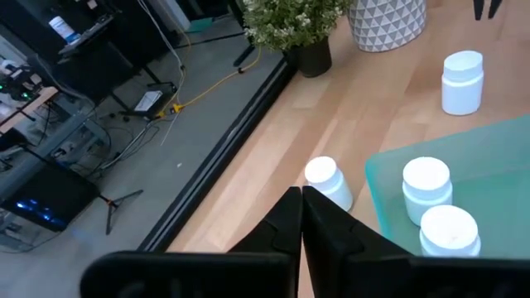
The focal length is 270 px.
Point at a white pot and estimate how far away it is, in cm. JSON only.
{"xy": [387, 21], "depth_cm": 44.7}
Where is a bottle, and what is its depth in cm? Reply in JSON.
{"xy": [462, 77], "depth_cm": 29.9}
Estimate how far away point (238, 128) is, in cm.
50.4
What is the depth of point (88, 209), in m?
2.28
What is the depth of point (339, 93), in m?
0.47
